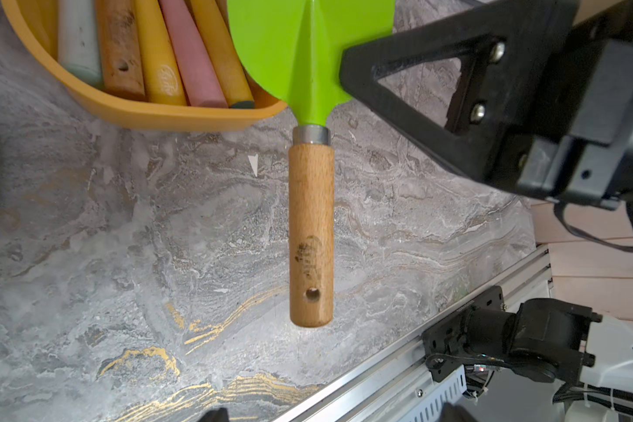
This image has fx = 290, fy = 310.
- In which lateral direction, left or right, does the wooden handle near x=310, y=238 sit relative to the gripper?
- left
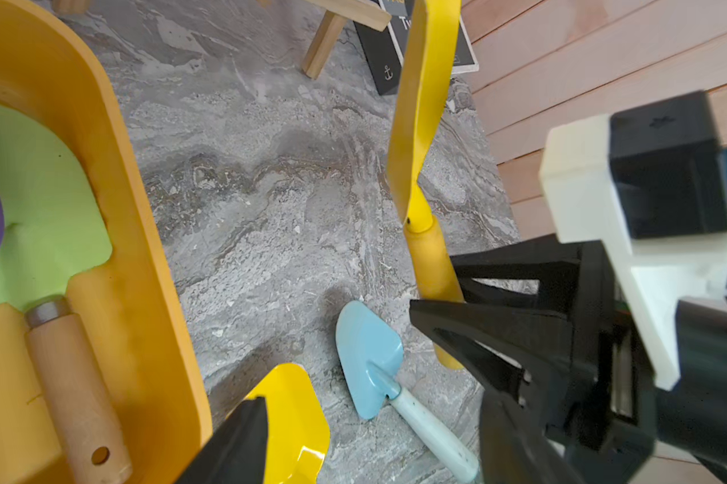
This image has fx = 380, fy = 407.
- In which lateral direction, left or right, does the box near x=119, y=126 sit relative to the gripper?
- left
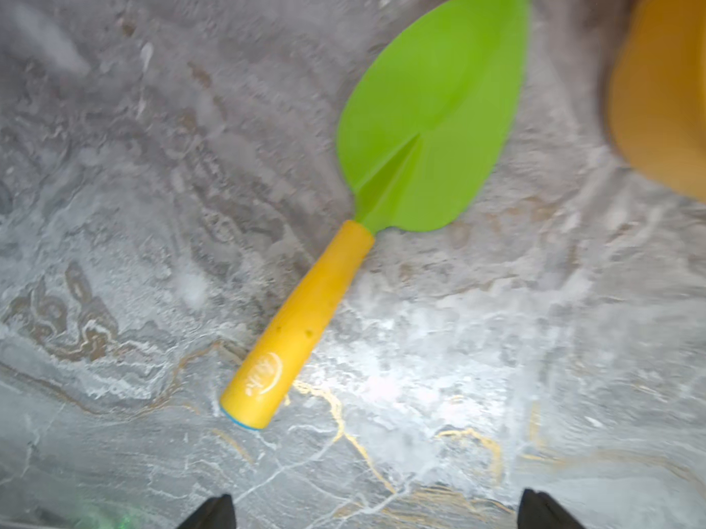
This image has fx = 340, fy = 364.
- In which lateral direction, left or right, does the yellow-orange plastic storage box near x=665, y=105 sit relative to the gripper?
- right
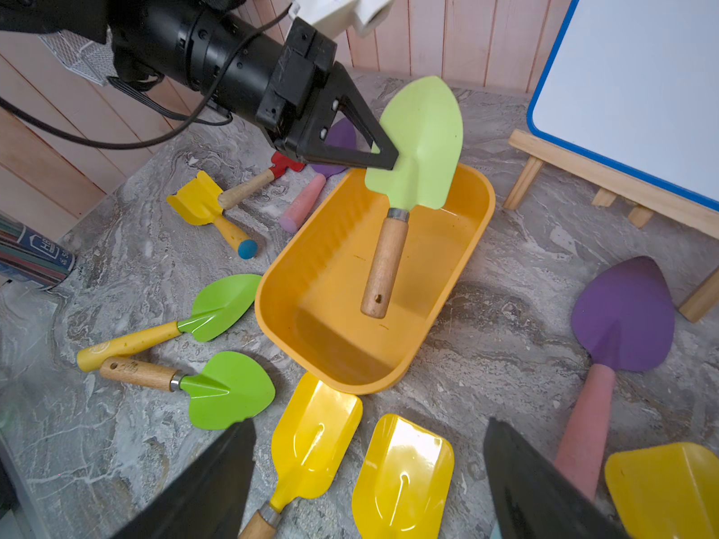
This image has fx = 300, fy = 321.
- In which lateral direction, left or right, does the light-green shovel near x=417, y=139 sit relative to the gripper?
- right
